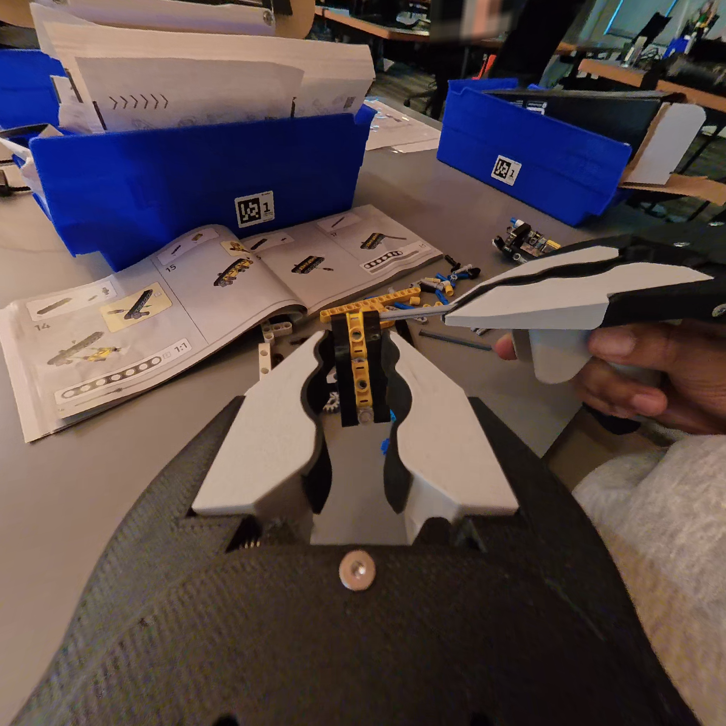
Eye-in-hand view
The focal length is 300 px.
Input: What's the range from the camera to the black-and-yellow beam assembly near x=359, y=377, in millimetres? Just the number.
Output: 146
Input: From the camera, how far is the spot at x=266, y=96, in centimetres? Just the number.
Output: 23.6
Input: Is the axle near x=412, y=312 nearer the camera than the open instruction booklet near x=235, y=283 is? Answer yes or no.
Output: Yes.
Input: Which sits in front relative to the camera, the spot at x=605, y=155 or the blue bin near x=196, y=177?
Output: blue bin near x=196, y=177
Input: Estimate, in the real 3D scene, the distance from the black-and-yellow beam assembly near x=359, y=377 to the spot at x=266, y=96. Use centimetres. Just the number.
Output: 24.3
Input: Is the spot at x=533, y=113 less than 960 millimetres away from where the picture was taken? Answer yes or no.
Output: Yes.
